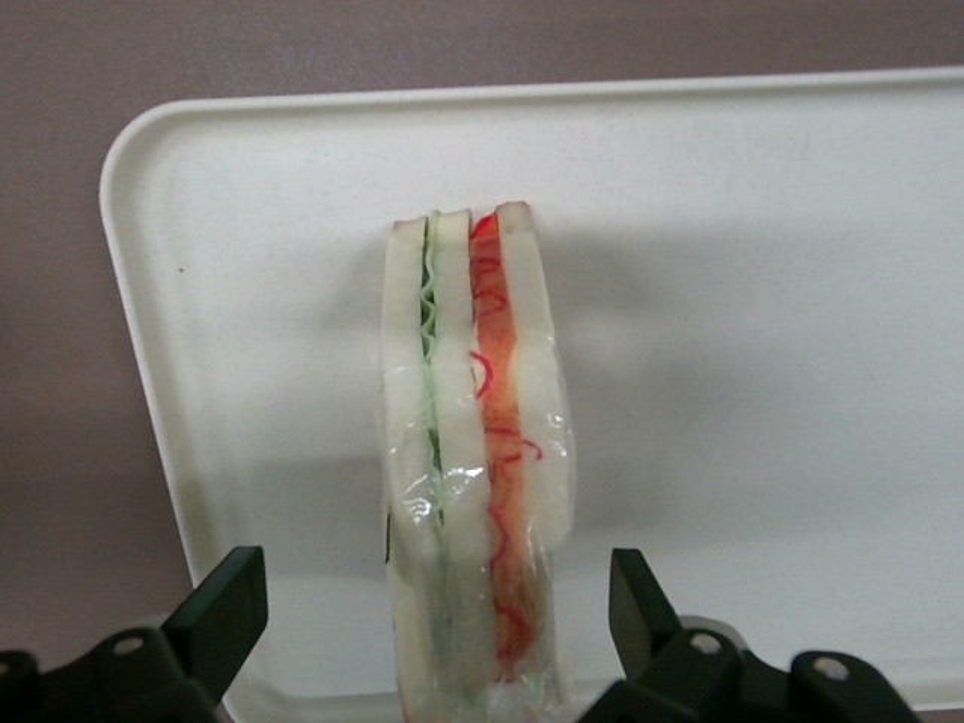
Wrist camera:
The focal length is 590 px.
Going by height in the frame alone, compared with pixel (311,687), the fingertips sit higher.
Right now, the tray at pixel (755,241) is 15.3 cm from the gripper tips.
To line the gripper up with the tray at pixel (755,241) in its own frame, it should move 10.9 cm to the right and 8.9 cm up.
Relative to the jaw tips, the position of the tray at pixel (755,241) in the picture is higher.
